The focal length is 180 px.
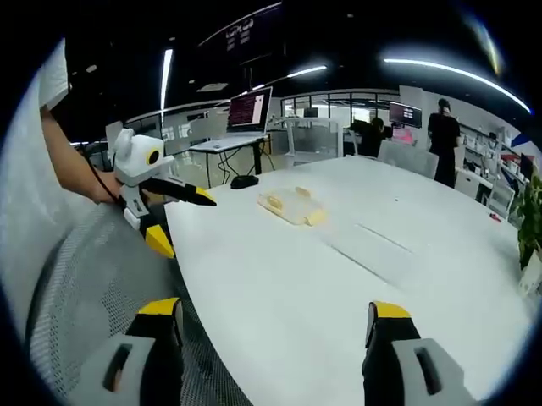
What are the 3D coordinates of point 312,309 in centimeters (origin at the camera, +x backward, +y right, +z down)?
(-20.2, 5.2, 12.0)

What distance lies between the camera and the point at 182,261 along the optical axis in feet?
0.96

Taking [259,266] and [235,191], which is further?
[235,191]

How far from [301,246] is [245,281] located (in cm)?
12.0

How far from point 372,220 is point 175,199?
409 mm

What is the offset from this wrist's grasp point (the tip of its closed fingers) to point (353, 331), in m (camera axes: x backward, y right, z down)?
(-0.035, 0.085, 0.083)

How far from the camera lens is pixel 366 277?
0.767 ft

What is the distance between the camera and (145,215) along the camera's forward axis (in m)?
0.20

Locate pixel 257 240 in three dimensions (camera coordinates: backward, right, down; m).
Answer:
(-0.337, -0.028, 0.048)

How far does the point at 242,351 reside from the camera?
0.511 ft

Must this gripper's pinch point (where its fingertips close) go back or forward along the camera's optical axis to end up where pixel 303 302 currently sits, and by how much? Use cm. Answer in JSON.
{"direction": "forward", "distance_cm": 8.5}

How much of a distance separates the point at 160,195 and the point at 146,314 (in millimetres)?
254

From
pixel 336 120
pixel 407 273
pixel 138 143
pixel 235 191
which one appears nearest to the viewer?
pixel 138 143

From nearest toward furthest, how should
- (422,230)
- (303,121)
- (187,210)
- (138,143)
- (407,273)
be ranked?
1. (138,143)
2. (407,273)
3. (422,230)
4. (187,210)
5. (303,121)

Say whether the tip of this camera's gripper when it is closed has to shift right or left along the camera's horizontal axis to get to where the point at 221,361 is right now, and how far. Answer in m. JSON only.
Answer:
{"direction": "left", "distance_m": 0.070}

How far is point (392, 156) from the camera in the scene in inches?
35.96

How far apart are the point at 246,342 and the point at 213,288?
0.10 metres

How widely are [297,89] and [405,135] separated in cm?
376.6

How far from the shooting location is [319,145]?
4.198ft

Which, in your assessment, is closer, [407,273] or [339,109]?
[407,273]

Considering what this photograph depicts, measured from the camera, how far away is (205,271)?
0.27 metres

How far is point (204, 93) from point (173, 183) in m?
5.65

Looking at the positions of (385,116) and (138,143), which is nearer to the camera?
(138,143)

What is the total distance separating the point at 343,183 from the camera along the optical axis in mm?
575

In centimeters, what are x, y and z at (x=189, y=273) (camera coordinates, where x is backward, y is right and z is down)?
(-26.6, -14.0, 9.8)

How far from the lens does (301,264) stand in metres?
0.28

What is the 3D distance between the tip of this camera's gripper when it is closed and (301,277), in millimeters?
133
